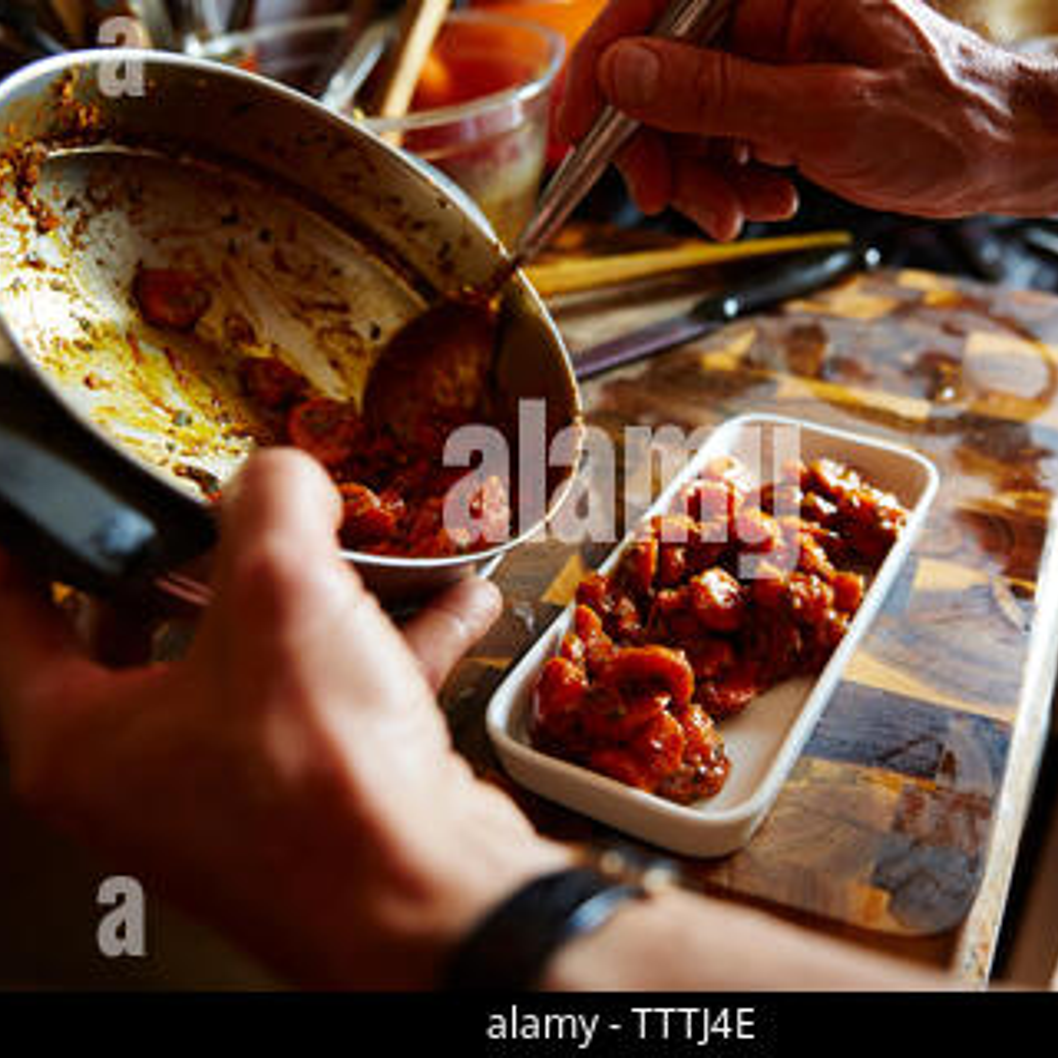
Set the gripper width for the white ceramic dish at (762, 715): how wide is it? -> About 83 millimetres
